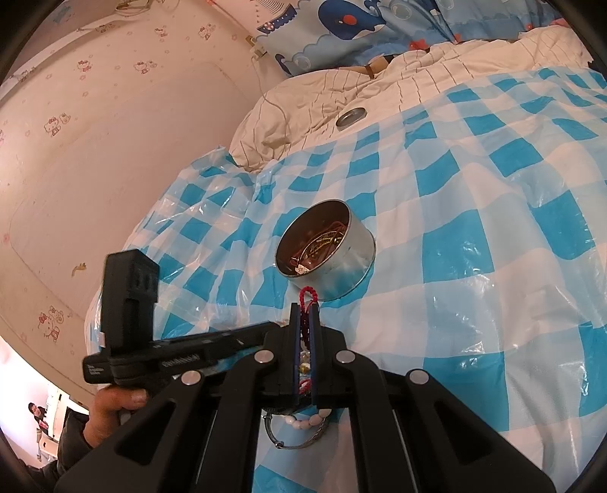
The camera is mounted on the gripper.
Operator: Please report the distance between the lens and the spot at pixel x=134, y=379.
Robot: 11.1 cm
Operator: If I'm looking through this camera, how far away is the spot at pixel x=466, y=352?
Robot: 10.9 cm
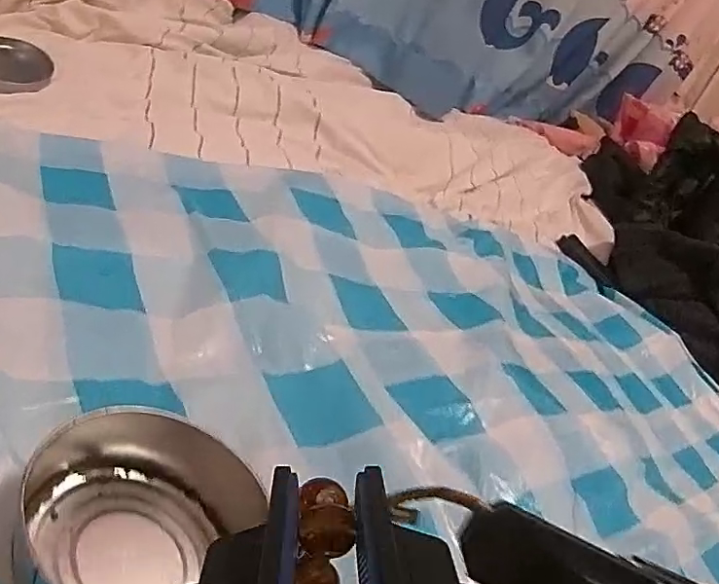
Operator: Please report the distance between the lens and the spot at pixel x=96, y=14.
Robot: 64.6 cm
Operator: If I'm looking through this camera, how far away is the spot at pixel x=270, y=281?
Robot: 40.9 cm
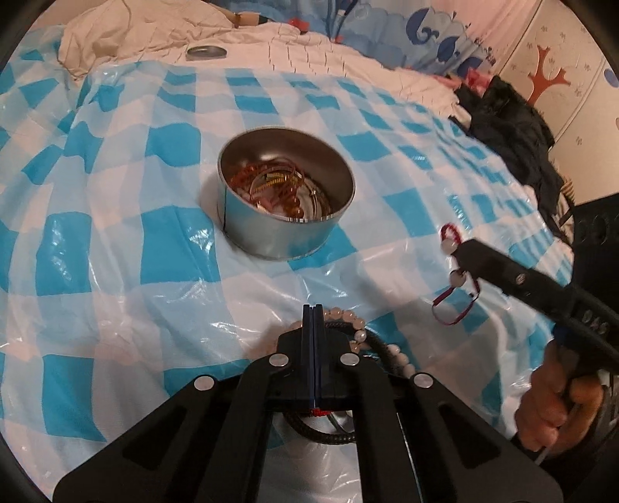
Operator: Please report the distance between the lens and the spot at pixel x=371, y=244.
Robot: 19.1 cm
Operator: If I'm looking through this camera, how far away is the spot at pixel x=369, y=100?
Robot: 40.7 cm
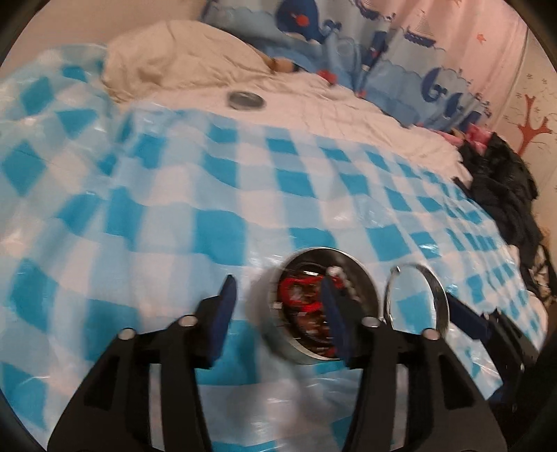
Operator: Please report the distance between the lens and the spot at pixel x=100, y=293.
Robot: 11.5 cm
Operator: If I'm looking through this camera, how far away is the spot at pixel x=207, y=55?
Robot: 53.8 cm
